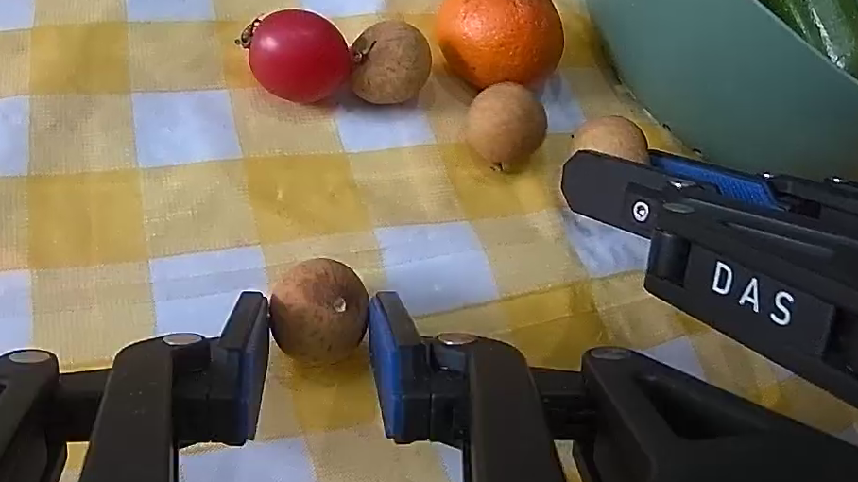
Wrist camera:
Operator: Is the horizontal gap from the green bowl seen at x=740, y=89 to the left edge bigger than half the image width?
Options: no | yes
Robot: yes
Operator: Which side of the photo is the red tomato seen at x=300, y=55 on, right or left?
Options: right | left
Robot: left
